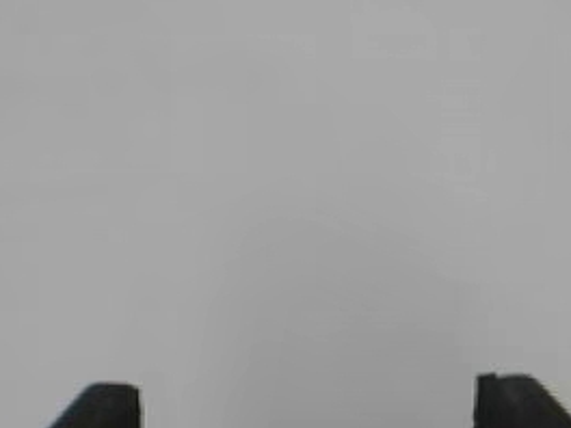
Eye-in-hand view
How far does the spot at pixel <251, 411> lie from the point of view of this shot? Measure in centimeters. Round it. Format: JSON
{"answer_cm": 38}

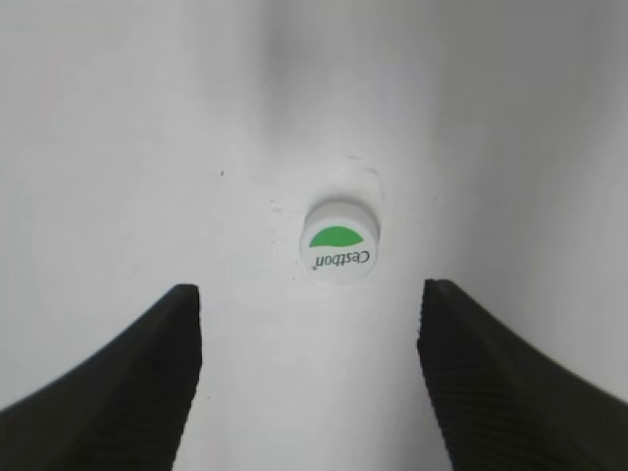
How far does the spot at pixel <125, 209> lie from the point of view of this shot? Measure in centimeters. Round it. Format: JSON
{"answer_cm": 20}

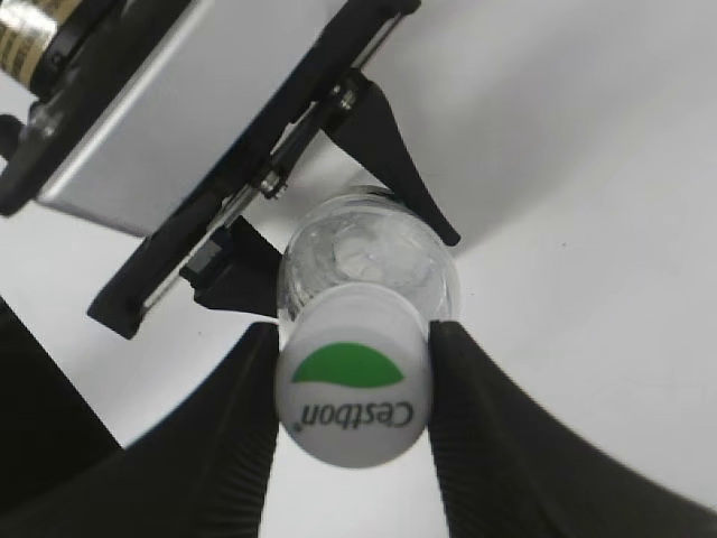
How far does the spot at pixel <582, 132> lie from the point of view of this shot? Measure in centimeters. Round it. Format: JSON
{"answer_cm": 26}

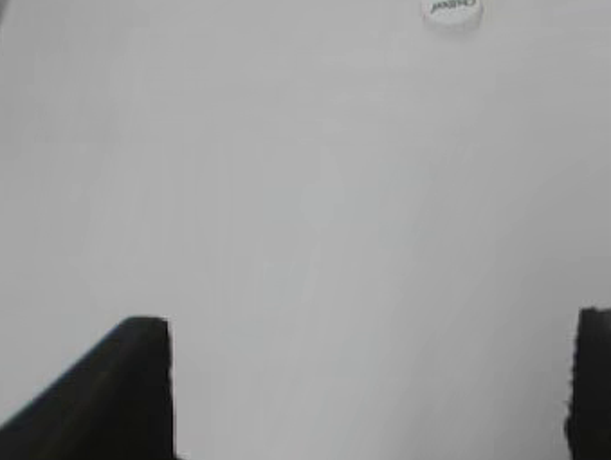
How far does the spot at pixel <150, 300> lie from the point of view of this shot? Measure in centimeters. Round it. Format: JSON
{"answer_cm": 40}

